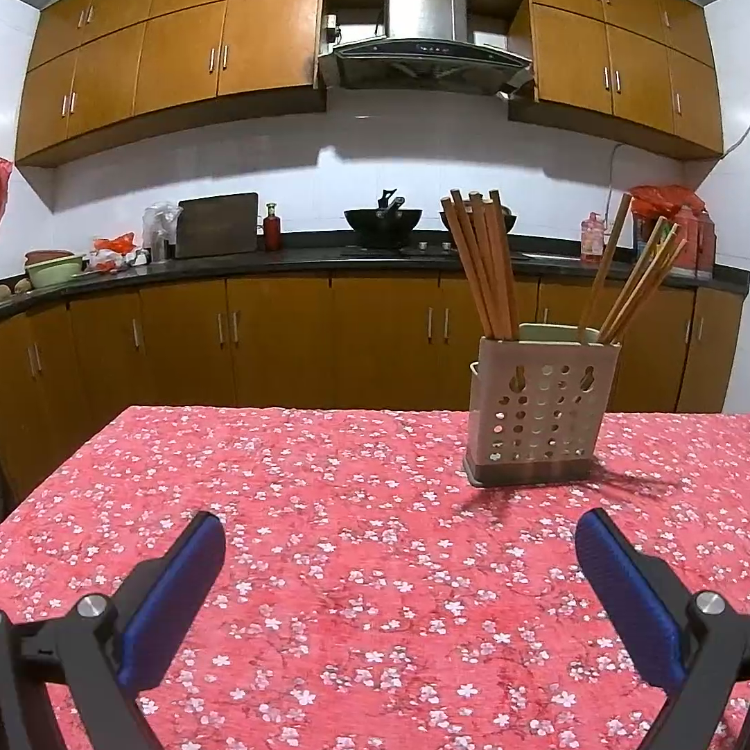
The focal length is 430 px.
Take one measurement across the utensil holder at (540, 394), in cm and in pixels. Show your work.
Actual span ~ 15.6 cm
Edges: (536, 483), (547, 324)
Apparent span = sqrt((547 - 536)**2 + (483 - 324)**2) = 159 px
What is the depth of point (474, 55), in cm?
125.0
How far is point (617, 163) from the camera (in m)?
1.816
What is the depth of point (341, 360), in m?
1.522
